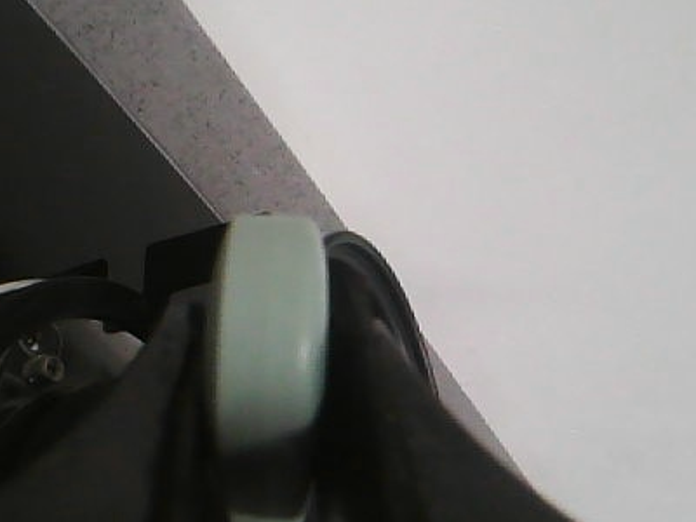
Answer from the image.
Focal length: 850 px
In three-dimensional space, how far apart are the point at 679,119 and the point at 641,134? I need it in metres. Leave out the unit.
0.020
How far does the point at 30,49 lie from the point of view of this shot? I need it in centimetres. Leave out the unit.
30.3
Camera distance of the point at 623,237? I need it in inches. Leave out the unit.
21.2
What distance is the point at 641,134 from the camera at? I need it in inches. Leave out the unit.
18.5
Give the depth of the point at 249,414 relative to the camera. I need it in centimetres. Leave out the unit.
10.5
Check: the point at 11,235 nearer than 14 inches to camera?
Yep.
